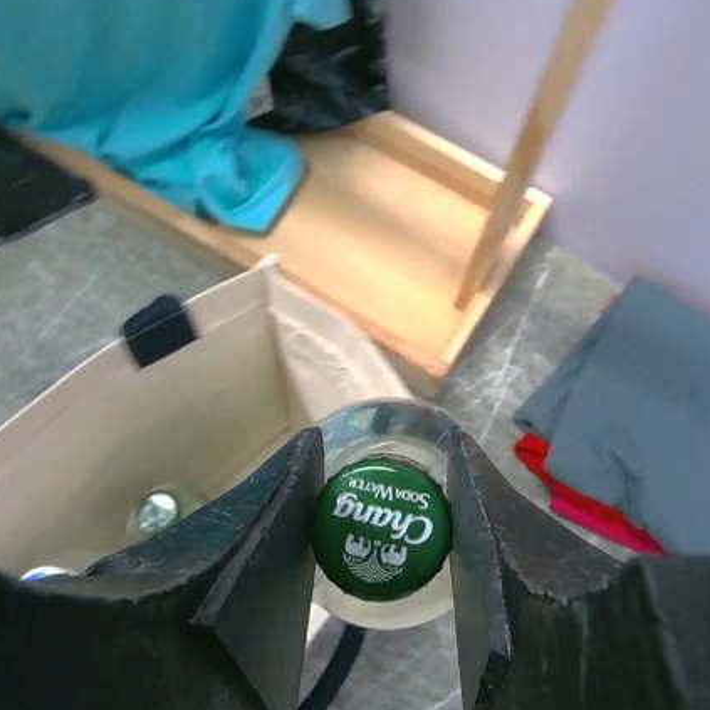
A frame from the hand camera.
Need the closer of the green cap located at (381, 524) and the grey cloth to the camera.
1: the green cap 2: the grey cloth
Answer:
1
